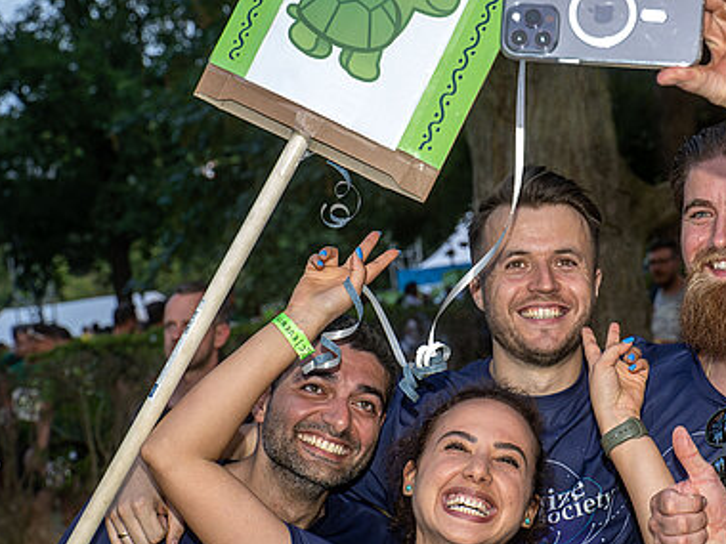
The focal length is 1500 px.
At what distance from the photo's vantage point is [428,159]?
2.91m

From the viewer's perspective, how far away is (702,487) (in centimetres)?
256

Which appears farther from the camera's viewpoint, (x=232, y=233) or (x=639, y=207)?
(x=232, y=233)

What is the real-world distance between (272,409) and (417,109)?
0.78 m

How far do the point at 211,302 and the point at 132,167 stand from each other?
77.8ft

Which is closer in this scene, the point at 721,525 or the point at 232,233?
the point at 721,525

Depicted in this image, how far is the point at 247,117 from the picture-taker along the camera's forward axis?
10.1ft

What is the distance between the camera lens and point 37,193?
93.5 feet

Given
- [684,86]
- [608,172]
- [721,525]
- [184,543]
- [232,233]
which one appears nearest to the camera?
[684,86]

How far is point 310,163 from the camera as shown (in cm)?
1112

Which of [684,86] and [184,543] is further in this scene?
[184,543]

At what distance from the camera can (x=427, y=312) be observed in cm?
1245

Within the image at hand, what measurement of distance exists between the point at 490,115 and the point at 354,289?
12.9 feet

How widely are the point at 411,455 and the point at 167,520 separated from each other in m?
0.52

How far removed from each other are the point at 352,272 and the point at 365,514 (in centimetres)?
72

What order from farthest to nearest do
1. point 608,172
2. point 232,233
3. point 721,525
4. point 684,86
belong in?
point 232,233 > point 608,172 > point 721,525 > point 684,86

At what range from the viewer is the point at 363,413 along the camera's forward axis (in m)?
3.28

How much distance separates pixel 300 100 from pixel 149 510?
2.87 ft

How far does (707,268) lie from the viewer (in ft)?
10.2

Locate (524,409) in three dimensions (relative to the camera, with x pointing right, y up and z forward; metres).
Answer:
(0.33, -0.29, 3.10)

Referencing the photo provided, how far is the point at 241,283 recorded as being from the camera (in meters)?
12.2

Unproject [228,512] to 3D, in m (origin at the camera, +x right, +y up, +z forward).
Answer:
(-0.25, -0.45, 2.83)

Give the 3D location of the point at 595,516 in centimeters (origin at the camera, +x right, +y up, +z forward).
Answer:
(51, -53, 324)
